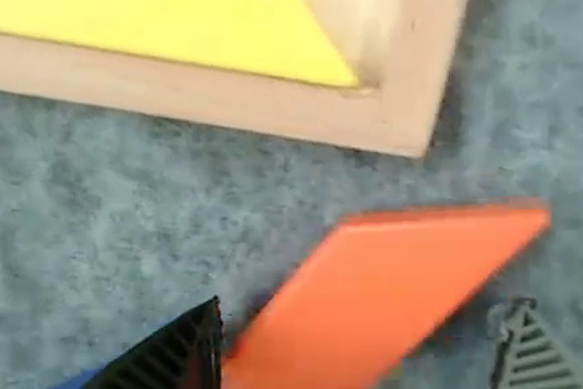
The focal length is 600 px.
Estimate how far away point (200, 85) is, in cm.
10.1
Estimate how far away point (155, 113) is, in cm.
10.4
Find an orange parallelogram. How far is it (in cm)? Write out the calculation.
Pixel: (378, 296)
Opposite edges: (324, 238), (420, 342)
Size in the image = √((420 − 324)² + (342 − 238)²) = 142 px
Physical size ≈ 2.7 cm
Depth = focal length × physical size / size in the image = 600 × 2.7 / 142 = 11.4 cm
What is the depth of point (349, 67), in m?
0.097
